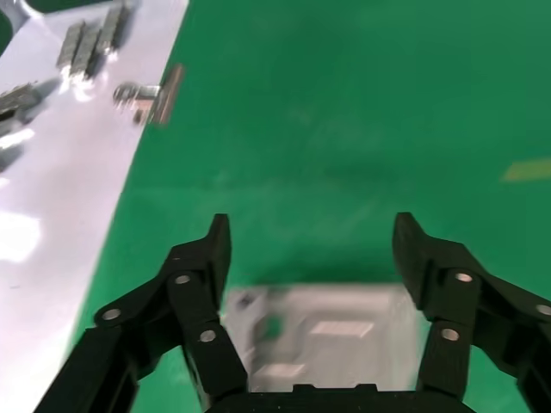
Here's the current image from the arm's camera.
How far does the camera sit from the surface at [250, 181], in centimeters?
Around 29.1 centimeters.
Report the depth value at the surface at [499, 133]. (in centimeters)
It's roughly 24.9 centimeters from the lens.
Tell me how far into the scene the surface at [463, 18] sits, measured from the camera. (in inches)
About 11.8 inches.
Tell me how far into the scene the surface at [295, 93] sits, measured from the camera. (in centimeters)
It's 31.7 centimeters away.
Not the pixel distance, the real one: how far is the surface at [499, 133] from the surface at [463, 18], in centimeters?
11.6 centimeters or so.
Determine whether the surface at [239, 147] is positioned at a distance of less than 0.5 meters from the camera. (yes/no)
yes
